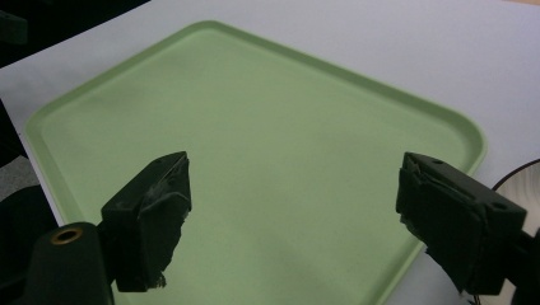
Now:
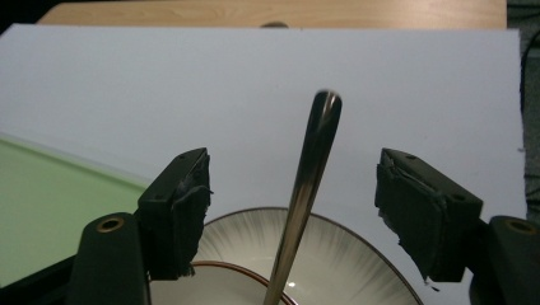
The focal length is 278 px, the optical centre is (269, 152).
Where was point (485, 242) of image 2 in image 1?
on the gripper
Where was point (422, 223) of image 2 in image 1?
on the gripper
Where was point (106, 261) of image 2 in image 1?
on the gripper
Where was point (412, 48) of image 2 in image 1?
out of view
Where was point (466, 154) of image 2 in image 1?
out of view
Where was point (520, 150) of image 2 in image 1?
out of view
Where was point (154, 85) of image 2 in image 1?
[409, 30]
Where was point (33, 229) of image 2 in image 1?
[282, 111]
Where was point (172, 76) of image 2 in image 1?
[430, 27]
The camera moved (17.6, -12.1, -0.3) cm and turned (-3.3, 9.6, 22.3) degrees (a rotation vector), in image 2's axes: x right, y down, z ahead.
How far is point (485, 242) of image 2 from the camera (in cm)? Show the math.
Same point in image 1: it moves with the camera, so can't triangulate
Estimated depth ~ 6.4 cm
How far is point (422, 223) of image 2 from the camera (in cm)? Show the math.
Same point in image 1: it moves with the camera, so can't triangulate
Estimated depth ~ 7.7 cm
